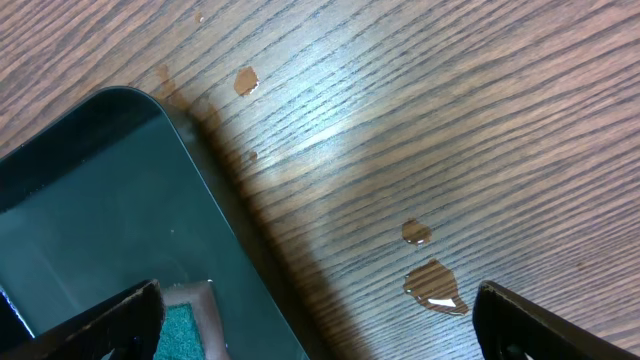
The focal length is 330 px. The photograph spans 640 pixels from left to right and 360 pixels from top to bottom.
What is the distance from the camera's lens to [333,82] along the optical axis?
0.547 ft

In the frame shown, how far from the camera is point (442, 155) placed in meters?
0.166

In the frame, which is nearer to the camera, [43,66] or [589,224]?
[589,224]

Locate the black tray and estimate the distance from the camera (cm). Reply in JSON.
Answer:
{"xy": [81, 230], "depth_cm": 19.4}

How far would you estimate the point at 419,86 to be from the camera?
162mm

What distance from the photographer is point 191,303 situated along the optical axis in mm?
170

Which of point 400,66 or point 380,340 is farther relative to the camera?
point 380,340

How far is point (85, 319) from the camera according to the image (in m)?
0.068

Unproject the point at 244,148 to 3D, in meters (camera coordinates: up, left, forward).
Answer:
(0.016, 0.040, 0.178)

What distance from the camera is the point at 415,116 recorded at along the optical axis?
0.165 m

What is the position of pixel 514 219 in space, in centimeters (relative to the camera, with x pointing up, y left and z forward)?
(-2.1, -10.2, 16.7)

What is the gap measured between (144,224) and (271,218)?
76 millimetres

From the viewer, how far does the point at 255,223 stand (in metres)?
0.182

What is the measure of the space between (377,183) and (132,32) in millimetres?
156

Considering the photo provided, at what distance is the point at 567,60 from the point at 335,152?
119mm

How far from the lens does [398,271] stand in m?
0.179

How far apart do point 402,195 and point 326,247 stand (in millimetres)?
50
